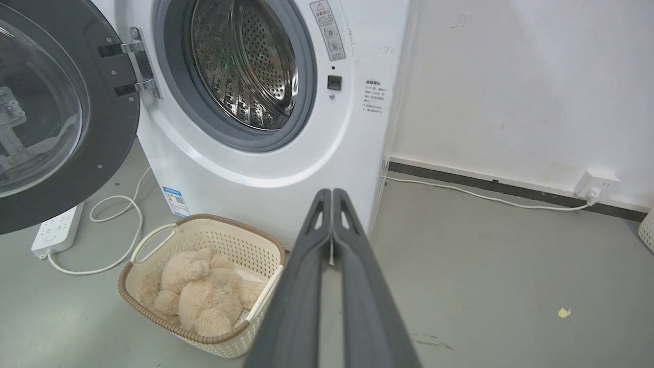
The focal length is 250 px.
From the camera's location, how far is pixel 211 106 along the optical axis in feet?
1.919

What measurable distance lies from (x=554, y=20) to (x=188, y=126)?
0.965 meters

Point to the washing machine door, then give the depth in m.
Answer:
[56,112], 0.412 m

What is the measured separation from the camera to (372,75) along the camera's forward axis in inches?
14.03

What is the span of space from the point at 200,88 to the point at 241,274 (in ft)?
1.510

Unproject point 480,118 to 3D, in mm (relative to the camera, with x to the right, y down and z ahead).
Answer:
(513, -207, 822)

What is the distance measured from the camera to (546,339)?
53.1 cm

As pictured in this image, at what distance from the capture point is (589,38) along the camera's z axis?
0.620m

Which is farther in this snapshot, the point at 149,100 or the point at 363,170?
the point at 149,100

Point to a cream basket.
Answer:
[153,240]

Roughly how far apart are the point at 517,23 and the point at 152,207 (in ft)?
4.092

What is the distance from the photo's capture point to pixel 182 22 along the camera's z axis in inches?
19.03

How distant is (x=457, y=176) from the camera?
3.133 ft

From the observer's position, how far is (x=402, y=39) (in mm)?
320

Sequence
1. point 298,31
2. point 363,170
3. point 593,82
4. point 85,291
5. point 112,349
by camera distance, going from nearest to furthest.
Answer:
point 298,31
point 363,170
point 112,349
point 85,291
point 593,82

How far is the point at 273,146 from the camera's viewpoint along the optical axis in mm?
516

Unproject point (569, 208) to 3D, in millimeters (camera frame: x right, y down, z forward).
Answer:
(877, 97, 866)

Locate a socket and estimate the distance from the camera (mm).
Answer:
(596, 185), 779 mm

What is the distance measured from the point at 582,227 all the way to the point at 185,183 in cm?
124.1

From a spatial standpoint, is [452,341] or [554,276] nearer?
[452,341]
